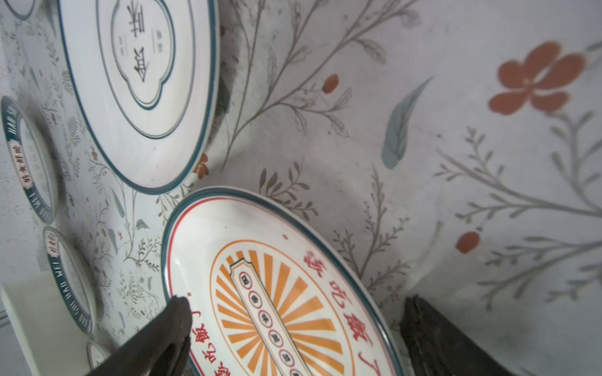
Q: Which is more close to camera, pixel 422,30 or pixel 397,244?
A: pixel 422,30
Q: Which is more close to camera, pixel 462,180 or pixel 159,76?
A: pixel 462,180
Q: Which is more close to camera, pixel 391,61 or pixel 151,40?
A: pixel 391,61
